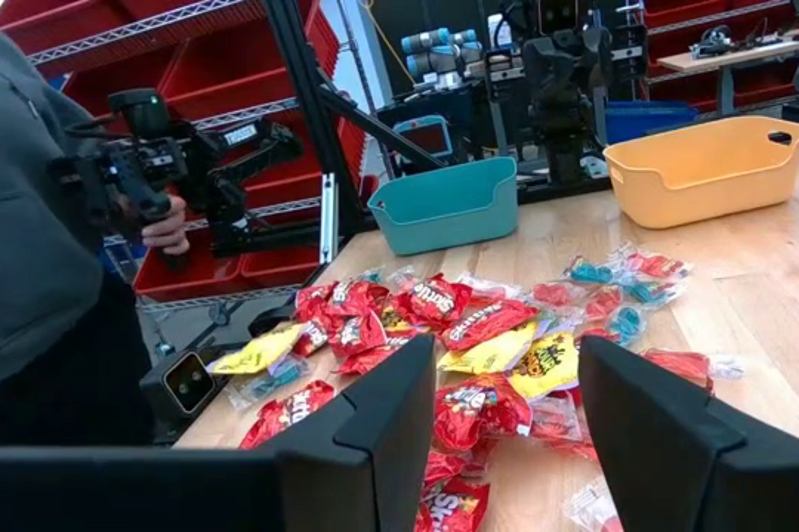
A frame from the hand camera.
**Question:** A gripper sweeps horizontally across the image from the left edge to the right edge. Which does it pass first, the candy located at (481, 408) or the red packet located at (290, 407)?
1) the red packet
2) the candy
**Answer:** 1)

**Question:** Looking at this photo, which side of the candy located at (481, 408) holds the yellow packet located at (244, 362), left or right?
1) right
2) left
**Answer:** 2)

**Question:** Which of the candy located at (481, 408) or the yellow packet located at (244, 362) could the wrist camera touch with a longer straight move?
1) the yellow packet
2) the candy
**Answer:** 1)

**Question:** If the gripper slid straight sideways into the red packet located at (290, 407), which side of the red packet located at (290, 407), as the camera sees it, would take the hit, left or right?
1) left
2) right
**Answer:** 2)

